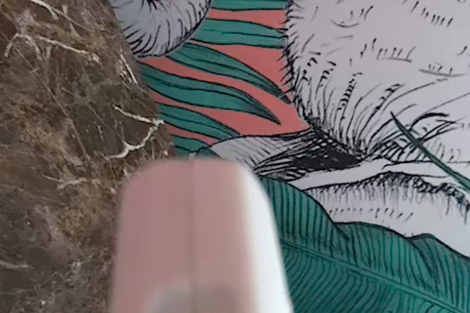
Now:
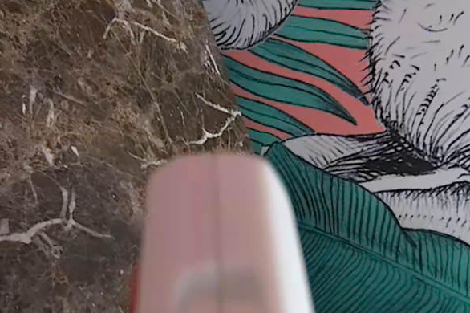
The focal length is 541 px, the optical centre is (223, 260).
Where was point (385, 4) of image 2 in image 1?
[297, 2]
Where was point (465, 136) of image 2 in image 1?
[385, 128]
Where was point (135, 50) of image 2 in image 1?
[41, 65]
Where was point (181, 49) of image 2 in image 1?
[94, 61]
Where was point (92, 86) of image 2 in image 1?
out of view
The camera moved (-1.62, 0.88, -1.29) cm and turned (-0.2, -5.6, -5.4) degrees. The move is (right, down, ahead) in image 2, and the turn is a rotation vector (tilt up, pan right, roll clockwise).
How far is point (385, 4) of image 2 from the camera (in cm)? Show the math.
Same point in image 1: (297, 2)
Lens distortion: small, but non-square pixels can throw off triangulation
Depth by eye ≈ 70.7 cm
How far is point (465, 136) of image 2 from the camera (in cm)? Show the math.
Same point in image 1: (385, 128)
Lens distortion: small, but non-square pixels can throw off triangulation
Depth by eye ≈ 69.7 cm
